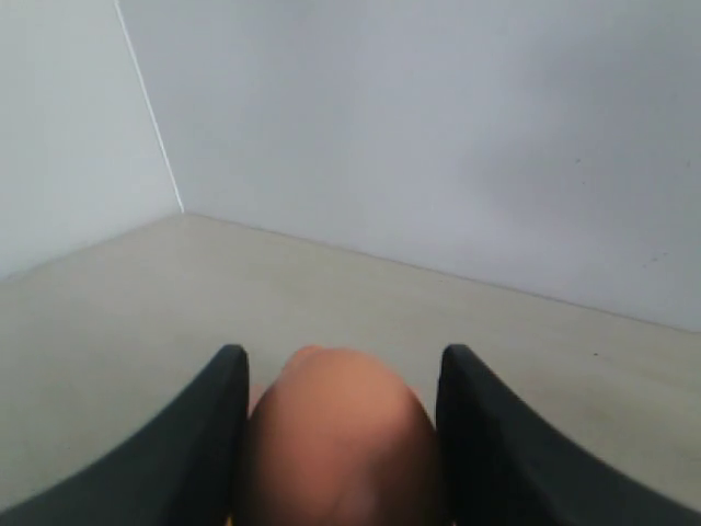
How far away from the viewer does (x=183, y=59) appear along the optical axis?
657 millimetres

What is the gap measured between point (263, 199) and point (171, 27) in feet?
0.755

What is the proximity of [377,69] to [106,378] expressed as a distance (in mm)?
332

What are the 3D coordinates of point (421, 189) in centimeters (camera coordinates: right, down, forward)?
(6.5, -4.5, 47.7)

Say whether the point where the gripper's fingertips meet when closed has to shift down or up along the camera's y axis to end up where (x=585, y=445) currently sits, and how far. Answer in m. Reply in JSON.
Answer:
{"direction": "down", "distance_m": 0.076}

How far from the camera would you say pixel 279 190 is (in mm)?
630

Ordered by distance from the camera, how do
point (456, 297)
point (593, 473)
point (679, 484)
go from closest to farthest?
point (593, 473) → point (679, 484) → point (456, 297)

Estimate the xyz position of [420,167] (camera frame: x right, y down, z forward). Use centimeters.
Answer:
(6.2, -6.3, 46.8)

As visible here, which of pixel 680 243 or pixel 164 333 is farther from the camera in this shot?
pixel 164 333

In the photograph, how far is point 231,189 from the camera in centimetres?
70.3

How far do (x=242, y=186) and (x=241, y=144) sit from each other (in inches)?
2.40

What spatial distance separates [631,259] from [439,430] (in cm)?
31.2

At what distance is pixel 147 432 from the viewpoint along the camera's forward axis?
83mm

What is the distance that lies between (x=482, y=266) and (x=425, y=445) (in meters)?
0.383

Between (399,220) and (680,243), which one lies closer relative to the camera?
(680,243)

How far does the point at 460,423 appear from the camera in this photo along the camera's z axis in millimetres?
98

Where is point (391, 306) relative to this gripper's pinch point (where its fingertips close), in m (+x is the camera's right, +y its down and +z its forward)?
(0.038, 0.025, 0.345)

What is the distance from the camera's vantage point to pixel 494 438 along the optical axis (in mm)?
81

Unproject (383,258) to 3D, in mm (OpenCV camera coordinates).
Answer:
(37, 18, 552)

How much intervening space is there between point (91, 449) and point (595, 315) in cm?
35.9

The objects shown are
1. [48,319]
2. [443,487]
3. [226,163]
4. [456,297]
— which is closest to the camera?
[443,487]

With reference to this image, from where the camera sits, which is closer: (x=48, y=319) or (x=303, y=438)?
(x=303, y=438)

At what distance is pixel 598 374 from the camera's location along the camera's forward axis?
1.113ft

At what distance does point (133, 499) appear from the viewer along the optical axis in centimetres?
6.5

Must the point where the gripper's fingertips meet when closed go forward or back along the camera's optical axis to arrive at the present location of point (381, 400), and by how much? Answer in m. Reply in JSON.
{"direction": "back", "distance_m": 0.025}

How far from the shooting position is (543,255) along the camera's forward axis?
1.371 feet

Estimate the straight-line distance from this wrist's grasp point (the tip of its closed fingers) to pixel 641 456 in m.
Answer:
0.227
